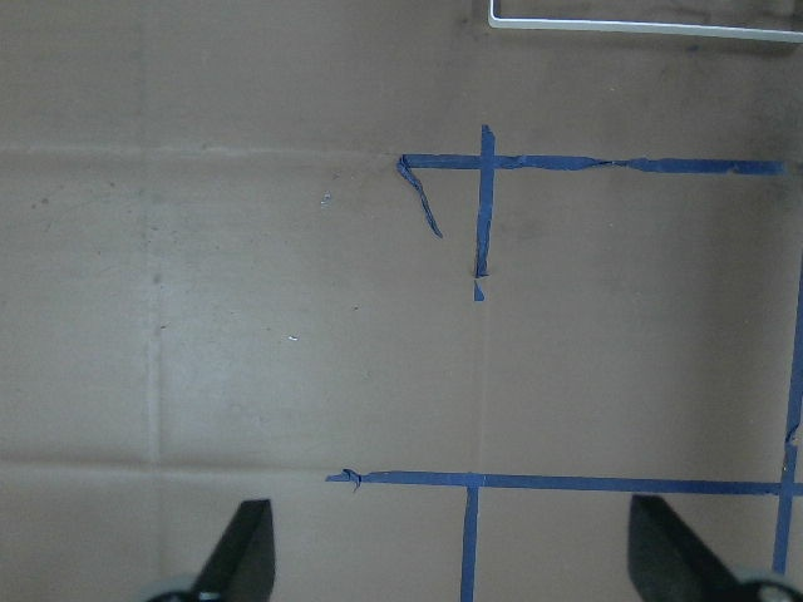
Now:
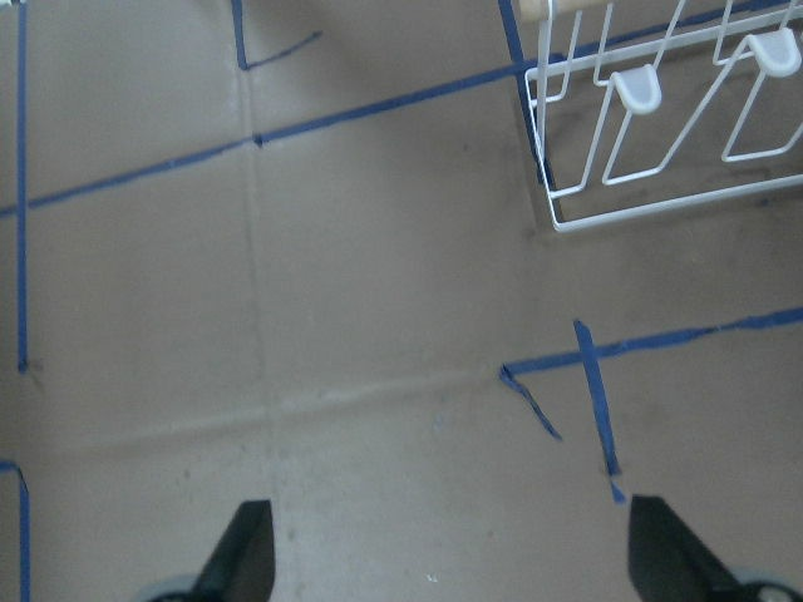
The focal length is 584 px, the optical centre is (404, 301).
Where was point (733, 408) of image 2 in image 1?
[600, 239]
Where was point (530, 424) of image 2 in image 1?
[415, 217]
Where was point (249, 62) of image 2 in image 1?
out of view
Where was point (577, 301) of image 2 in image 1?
[491, 105]
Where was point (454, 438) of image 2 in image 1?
[339, 217]
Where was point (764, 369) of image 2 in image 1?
[638, 209]
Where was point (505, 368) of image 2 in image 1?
[404, 158]
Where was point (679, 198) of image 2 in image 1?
[619, 21]
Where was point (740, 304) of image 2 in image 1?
[639, 144]
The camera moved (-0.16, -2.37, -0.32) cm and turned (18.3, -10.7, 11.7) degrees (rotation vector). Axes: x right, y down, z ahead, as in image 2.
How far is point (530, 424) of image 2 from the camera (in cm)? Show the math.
Same point in image 1: (415, 217)
Lens distortion: small
Corrected for the turn = (415, 217) rotated by (-18.3, 10.7, -11.7) degrees = (528, 393)
Shift in y = 393 - 424 = -31 px
Pixels from centre = 393 - 301 = 92 px
Depth = (focal length * move down - pixels from centre * move ahead) / shift = (584 * (-2.37) - 92 * (-0.32)) / (-31) = (-1384.08 - (-29.44)) / (-31) = -1354.64 / (-31) = 43.7 cm
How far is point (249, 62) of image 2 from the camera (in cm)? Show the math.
Same point in image 1: out of view, so can't triangulate
Estimated depth: about 54.4 cm
